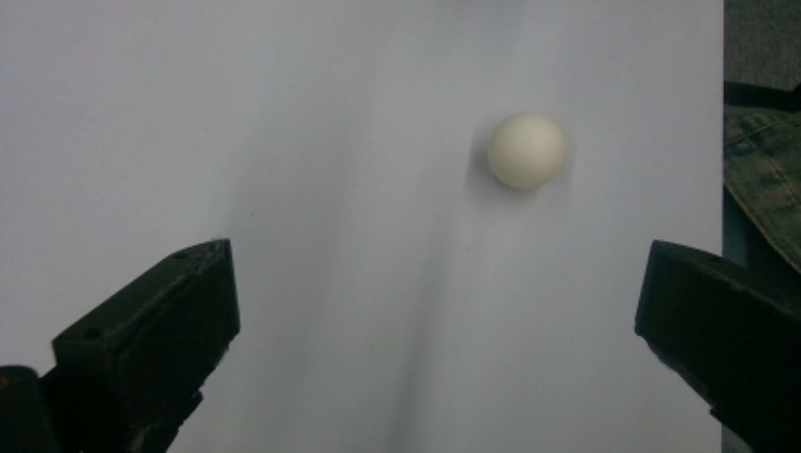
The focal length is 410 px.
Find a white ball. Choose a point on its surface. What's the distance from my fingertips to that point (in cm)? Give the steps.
Where the fingertips would meet: pixel (435, 253), depth ≈ 11.4 cm
White ball: pixel (526, 155), depth ≈ 20.0 cm
Ahead = object depth - fingertip depth = 20.0 - 11.4 = 8.6 cm
Right of the fingertips ≈ 5.2 cm
Down from the fingertips ≈ -4.2 cm
Distance = √(ahead² + right² + down²) = √(8.6² + 5.2² + (-4.2)²) = 10.9 cm
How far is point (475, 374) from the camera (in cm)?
21.3
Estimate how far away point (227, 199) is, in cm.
25.4
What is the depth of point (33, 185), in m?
0.272
